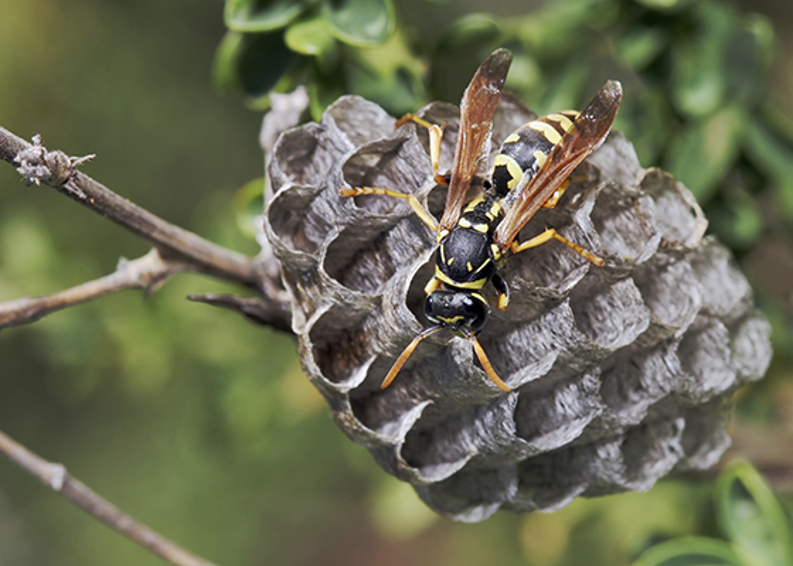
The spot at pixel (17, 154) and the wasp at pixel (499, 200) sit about 3 centimetres from each other.
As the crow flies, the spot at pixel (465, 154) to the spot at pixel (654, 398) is 2 centimetres.
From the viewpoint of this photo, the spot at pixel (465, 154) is 7 centimetres away.
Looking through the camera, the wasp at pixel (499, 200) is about 7 centimetres away.
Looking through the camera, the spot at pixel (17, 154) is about 6 centimetres away.
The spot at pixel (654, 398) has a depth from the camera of 7 centimetres.
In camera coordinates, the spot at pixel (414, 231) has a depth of 7 centimetres.
